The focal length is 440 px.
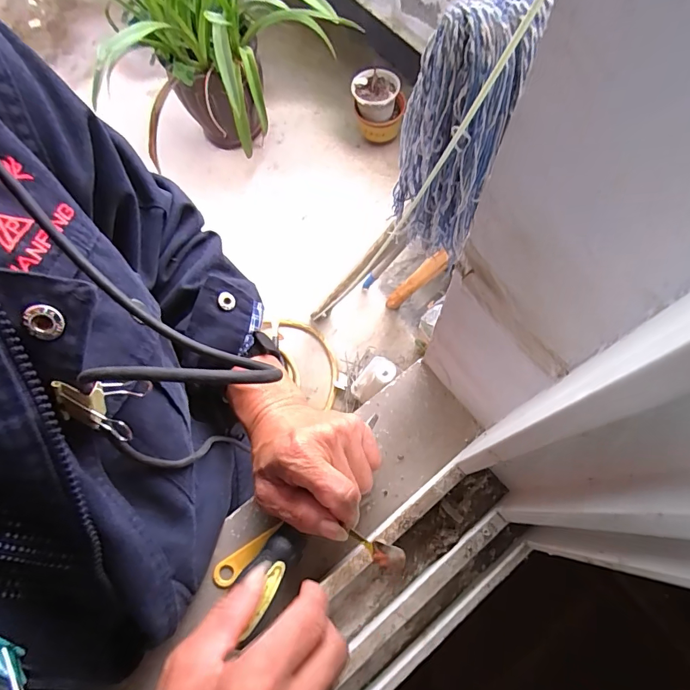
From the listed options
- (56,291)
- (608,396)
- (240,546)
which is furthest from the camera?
(240,546)

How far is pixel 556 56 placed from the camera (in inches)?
5.15

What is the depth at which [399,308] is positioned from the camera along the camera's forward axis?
140.0 cm

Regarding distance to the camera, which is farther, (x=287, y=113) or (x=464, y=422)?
(x=287, y=113)

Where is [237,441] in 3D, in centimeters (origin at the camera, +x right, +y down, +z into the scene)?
(-10.0, 9.4, 41.4)

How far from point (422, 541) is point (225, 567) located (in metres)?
0.157

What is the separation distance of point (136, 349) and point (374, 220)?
56.16 inches

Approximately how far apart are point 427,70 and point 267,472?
0.365m

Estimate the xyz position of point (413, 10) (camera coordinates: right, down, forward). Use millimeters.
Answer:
(244, -1142, 1585)

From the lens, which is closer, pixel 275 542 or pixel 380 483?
pixel 275 542

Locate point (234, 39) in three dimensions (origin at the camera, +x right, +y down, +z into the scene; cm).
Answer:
(-29.4, -82.6, 128.1)

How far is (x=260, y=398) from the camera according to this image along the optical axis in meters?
0.366

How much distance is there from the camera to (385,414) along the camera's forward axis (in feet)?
1.247

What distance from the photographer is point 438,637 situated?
0.271 meters

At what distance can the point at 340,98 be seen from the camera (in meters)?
1.727

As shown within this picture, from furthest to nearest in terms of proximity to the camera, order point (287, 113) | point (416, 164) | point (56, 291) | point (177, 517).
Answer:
point (287, 113)
point (416, 164)
point (177, 517)
point (56, 291)

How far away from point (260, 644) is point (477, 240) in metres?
0.230

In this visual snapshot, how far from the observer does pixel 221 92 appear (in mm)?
1411

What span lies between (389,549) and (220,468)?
0.620ft

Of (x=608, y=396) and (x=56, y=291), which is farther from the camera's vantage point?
(x=56, y=291)

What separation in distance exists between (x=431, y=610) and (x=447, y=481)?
9.1 cm

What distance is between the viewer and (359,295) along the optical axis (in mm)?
1472

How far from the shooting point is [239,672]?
0.201 meters
